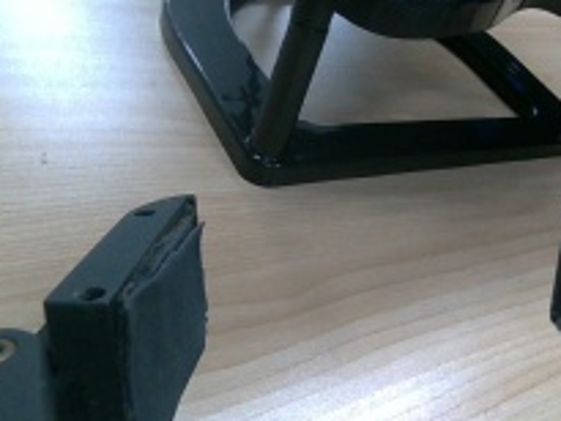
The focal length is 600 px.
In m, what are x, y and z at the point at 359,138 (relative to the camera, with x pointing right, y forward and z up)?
(0.042, 0.309, 0.037)

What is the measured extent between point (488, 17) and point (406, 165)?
0.092 m

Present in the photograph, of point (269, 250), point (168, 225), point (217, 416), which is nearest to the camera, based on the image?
point (168, 225)

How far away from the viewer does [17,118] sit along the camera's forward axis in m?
0.266

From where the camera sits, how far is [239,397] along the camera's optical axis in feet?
0.646

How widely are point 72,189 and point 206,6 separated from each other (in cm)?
16.2

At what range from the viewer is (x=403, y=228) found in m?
0.285

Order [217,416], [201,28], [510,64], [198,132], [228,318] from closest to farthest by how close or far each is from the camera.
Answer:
[217,416] < [228,318] < [198,132] < [201,28] < [510,64]

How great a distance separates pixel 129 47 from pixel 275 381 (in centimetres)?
20.4

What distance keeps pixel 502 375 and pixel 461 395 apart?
0.025 metres

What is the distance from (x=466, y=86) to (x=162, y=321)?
0.377 m

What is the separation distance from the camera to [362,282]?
251 millimetres

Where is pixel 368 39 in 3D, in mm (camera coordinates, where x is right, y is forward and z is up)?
(62, 421, 119)

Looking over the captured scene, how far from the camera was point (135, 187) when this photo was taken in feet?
0.838

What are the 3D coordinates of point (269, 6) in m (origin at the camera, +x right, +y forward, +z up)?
(-0.006, 0.408, 0.135)

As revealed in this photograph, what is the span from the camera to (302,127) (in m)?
0.298

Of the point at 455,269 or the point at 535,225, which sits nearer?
the point at 455,269

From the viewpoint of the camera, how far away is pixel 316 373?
0.212m

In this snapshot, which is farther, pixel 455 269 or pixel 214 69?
pixel 214 69

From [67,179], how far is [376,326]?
137 millimetres

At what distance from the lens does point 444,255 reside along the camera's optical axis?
0.913 feet

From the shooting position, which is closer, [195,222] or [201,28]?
[195,222]

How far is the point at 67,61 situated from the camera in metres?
0.304
